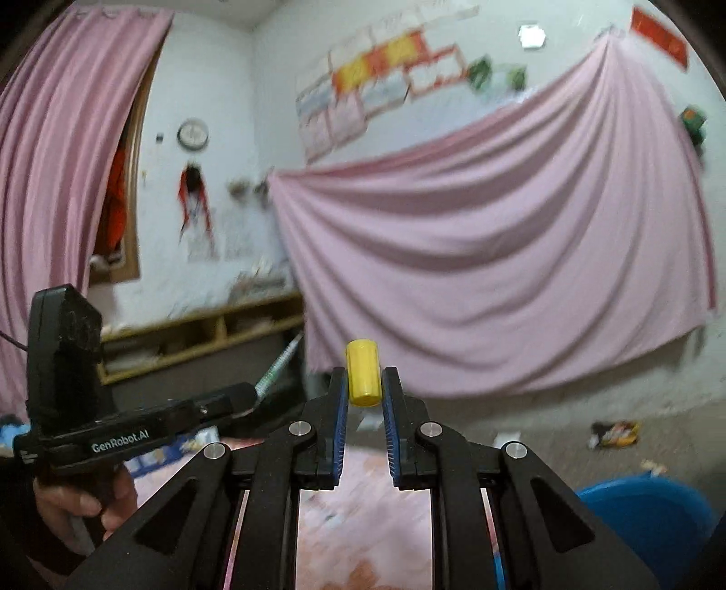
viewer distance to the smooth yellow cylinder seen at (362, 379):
11.4cm
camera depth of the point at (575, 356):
70.2cm
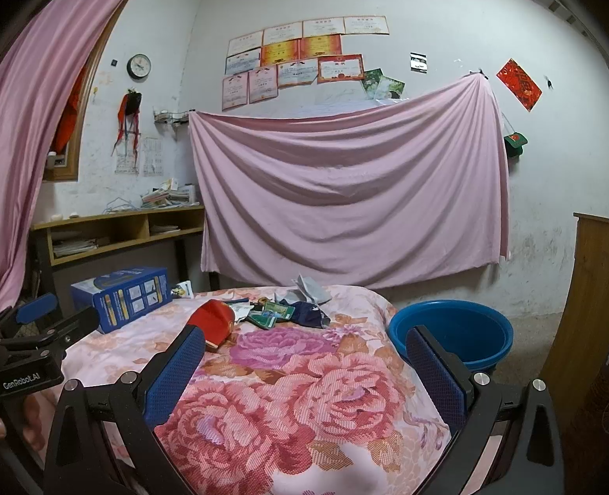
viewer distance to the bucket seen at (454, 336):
47.3cm
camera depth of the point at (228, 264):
137.4cm
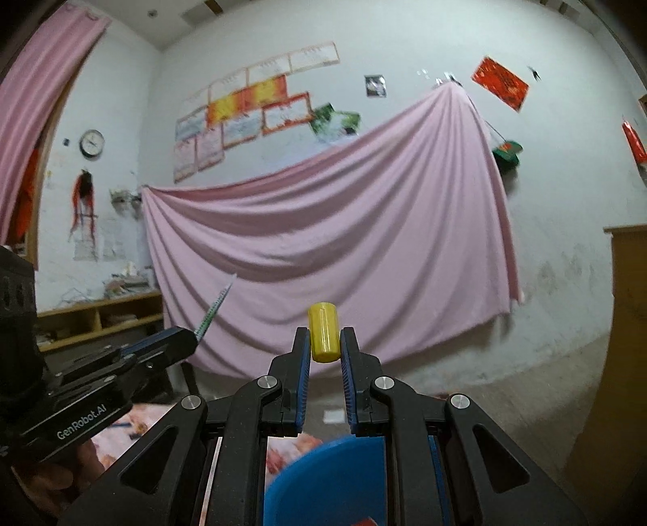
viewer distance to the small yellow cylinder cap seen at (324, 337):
11.4cm
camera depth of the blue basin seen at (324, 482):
27.9cm
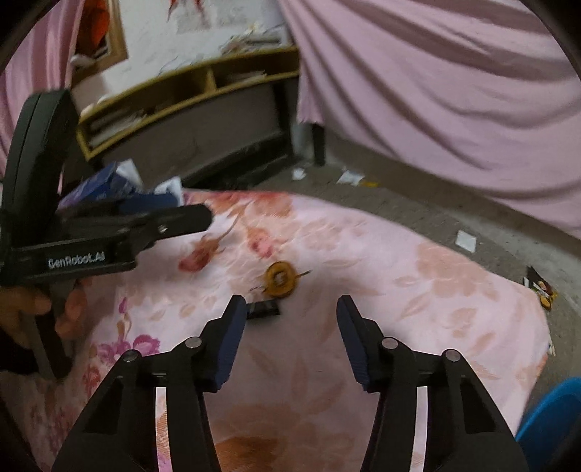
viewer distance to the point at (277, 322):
14.3cm
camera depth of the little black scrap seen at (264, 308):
14.5cm
